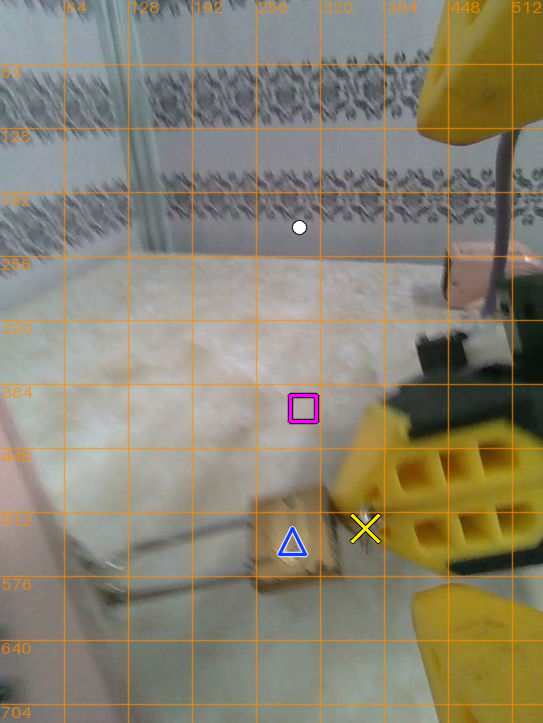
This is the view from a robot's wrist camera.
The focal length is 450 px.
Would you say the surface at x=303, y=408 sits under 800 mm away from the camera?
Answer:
Yes.
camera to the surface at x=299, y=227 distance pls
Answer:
681 mm.
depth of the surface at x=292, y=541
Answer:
132 mm.
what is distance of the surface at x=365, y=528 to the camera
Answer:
134 mm.
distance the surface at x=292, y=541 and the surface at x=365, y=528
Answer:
23 mm.
